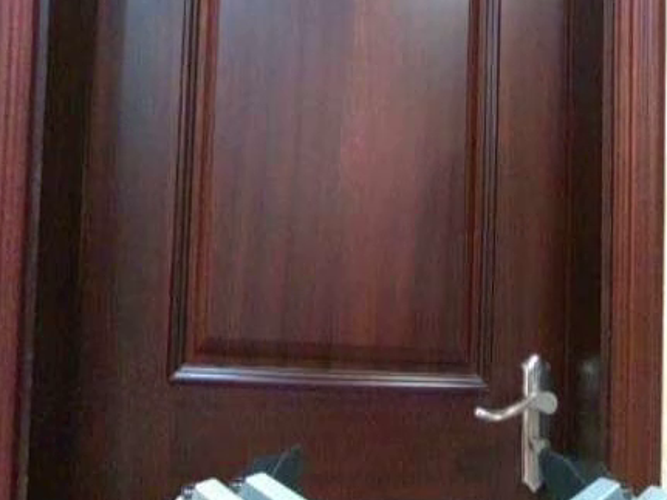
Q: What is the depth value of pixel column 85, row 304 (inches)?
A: That's 27.2 in.
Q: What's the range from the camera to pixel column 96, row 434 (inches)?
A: 26.8 in, roughly.
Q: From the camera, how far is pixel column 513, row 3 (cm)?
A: 74.3 cm, roughly.
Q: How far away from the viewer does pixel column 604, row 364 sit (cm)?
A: Around 61.0 cm.
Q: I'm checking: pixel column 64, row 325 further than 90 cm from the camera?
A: No
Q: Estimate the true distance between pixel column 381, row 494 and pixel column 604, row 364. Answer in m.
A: Looks like 0.327 m.
